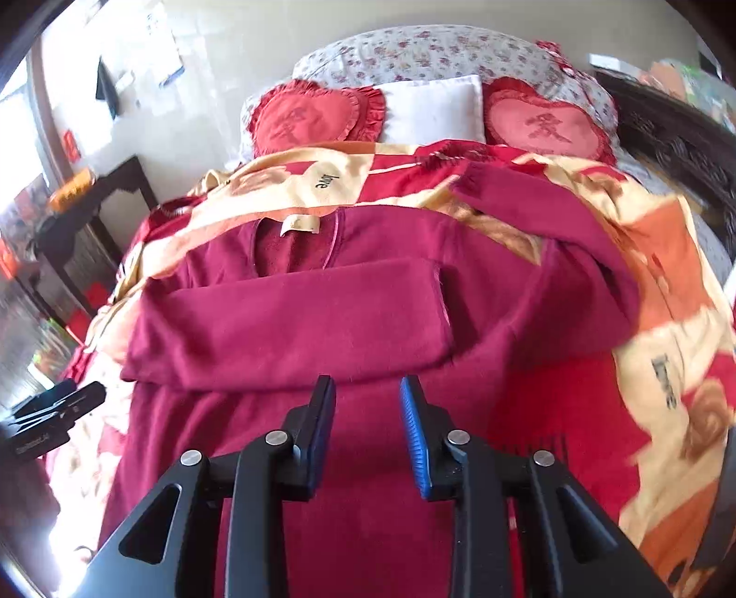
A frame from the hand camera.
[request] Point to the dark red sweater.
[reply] (350, 324)
